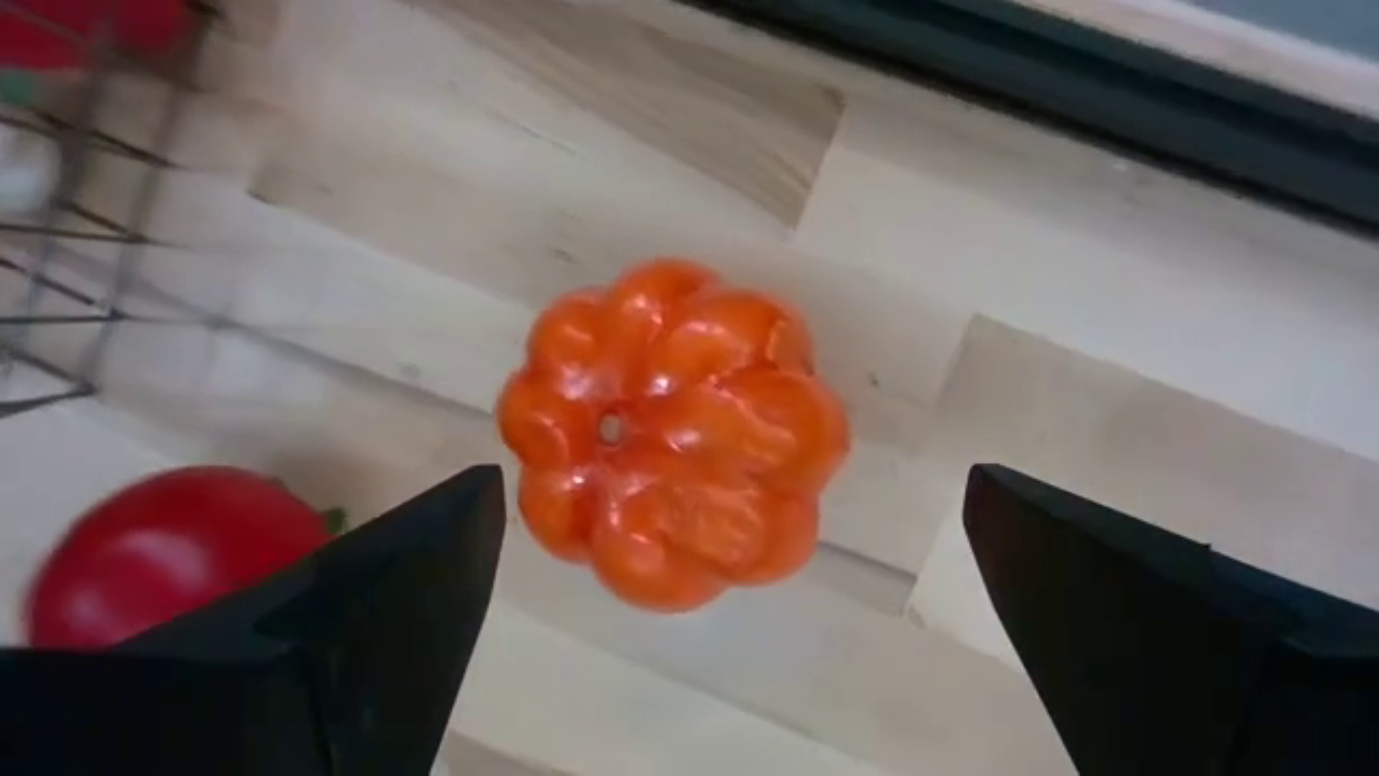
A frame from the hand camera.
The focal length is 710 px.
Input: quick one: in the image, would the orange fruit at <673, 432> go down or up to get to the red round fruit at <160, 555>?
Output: down
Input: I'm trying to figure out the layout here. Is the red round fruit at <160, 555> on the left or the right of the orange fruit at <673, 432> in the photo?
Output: left
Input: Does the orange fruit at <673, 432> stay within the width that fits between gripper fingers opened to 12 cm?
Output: yes
